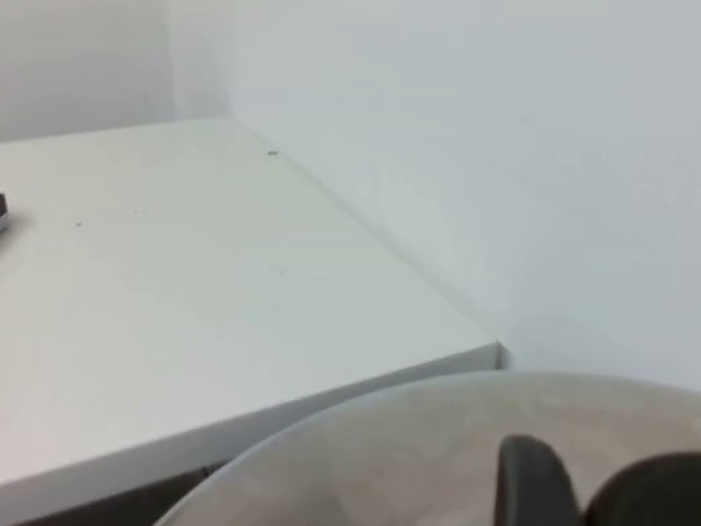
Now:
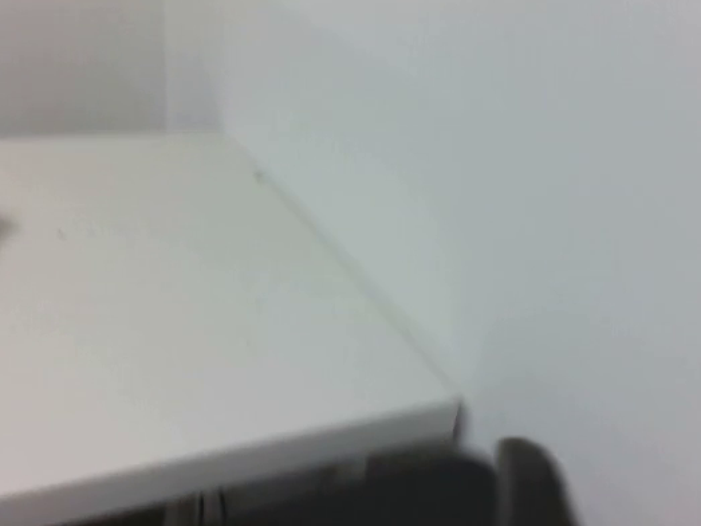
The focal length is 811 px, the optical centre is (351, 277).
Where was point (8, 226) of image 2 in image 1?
[23, 220]
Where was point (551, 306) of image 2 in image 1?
[584, 230]
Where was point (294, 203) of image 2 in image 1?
[308, 172]
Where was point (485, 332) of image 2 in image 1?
[517, 269]
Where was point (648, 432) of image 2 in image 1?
[699, 345]
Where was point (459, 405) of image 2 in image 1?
[497, 349]
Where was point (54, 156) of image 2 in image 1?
[64, 151]
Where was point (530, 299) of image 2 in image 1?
[560, 227]
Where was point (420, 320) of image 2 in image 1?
[448, 269]
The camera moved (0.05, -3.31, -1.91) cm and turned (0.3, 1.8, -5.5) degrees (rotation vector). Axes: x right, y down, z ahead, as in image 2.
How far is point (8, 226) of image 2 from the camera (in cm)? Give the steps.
In image 1: (23, 220)
Lens distortion: small
Corrected for the turn = (23, 220) rotated by (-0.3, -1.8, 5.5) degrees = (0, 191)
Parallax in y = 191 − 226 = -35 px
Pixels from centre = 191 − 277 = -86 px
Depth = (focal length × move down − pixels from centre × move ahead) ÷ parallax = (811 × (-3.31) − (-86) × (-1.91)) ÷ (-35) = (-2684.41 − 164.26) ÷ (-35) = -2848.67 ÷ (-35) = 81.4 cm
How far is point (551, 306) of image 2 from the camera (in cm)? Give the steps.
In image 1: (584, 230)
Lens distortion: small
Corrected for the turn = (584, 230) rotated by (-0.3, -1.8, 5.5) degrees = (560, 256)
Parallax in y = 256 − 306 = -50 px
Pixels from centre = 256 − 277 = -21 px
Depth = (focal length × move down − pixels from centre × move ahead) ÷ parallax = (811 × (-3.31) − (-21) × (-1.91)) ÷ (-50) = (-2684.41 − 40.11) ÷ (-50) = -2724.52 ÷ (-50) = 54.5 cm
